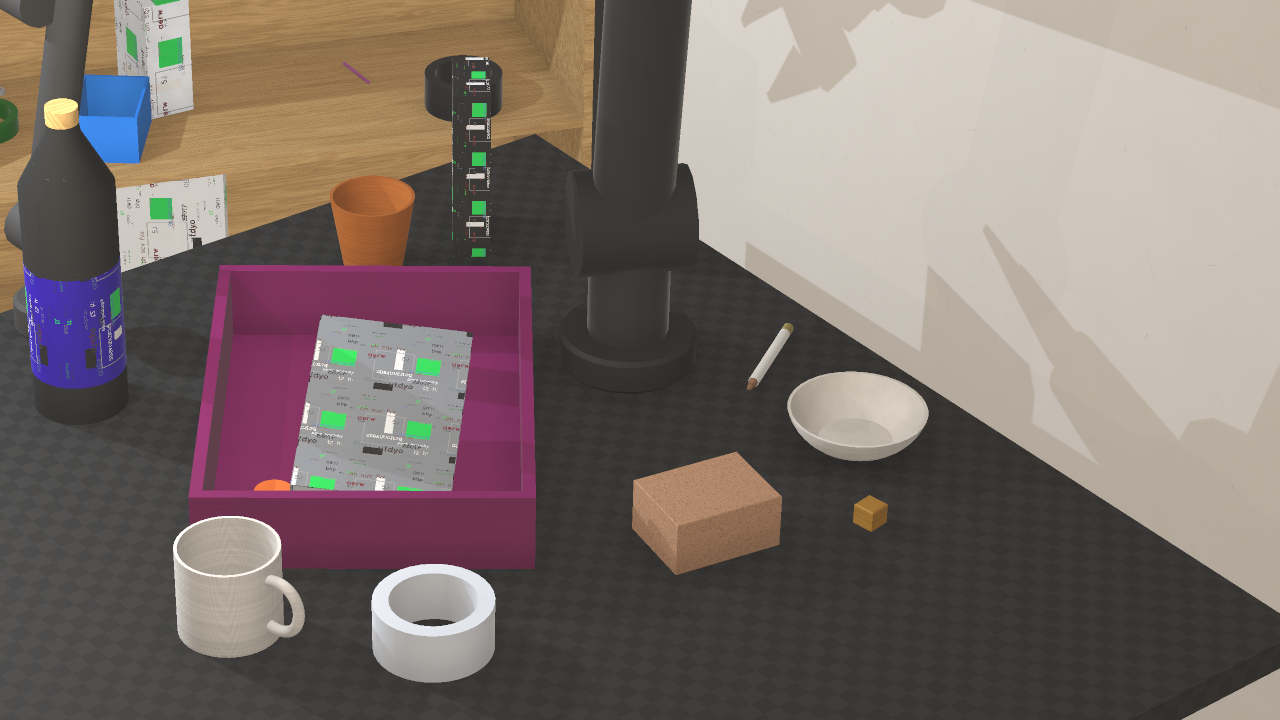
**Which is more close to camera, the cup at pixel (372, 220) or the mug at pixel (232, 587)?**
the mug

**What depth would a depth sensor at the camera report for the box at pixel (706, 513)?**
~9.6 ft

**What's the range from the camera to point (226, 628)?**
~9.1 ft

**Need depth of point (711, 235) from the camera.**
~12.4 ft

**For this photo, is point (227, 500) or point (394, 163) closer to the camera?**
point (227, 500)

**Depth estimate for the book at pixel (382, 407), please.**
~9.8 ft

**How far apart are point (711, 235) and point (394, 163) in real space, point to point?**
~3.5 ft

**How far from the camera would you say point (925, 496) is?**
~10.0 ft

